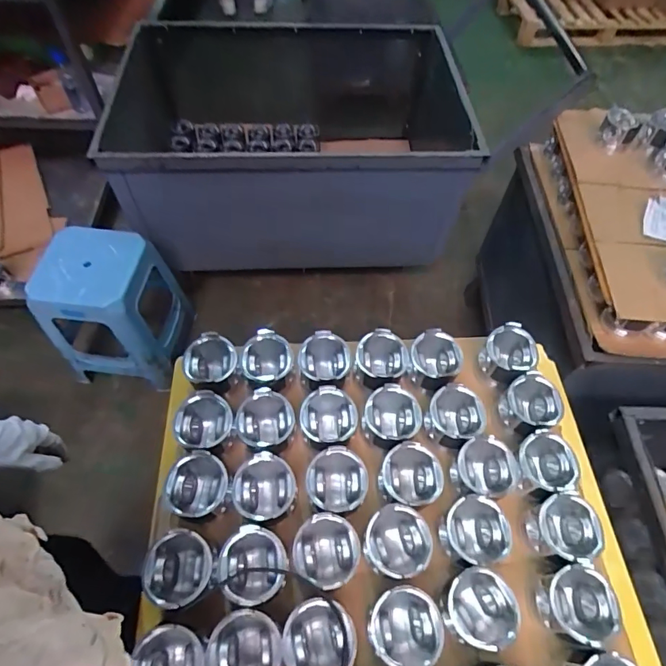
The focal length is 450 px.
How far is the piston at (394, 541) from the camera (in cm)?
59.2
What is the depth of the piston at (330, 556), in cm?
58.0
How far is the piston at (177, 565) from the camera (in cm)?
56.3
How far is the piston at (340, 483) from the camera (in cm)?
63.2
